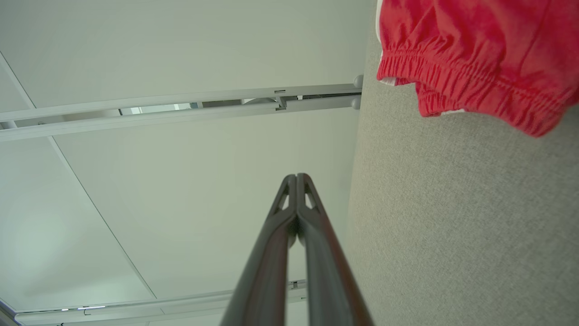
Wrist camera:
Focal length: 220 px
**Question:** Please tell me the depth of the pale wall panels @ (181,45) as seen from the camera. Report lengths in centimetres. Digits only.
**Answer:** 62.8

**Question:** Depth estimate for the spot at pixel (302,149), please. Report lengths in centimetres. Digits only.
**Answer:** 83.5

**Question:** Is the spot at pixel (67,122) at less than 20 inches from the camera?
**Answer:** no

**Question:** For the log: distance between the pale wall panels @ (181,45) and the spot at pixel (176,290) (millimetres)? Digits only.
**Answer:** 1207

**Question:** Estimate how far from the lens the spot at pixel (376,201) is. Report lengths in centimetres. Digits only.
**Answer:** 34.4

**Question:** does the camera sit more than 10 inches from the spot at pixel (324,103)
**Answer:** yes

